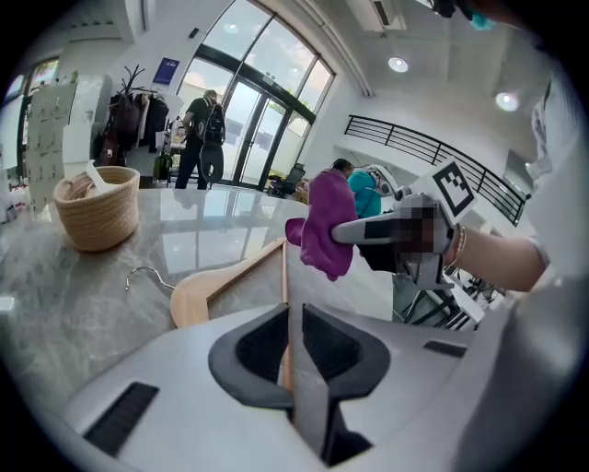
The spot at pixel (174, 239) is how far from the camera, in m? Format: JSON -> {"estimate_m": 0.214}
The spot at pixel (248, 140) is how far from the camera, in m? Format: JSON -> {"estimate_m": 2.906}
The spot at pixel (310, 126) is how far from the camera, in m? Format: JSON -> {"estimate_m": 3.684}
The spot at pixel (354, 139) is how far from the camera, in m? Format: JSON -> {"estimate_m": 3.990}
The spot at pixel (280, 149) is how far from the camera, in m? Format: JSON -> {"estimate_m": 3.575}
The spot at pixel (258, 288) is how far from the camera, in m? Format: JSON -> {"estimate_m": 0.212}
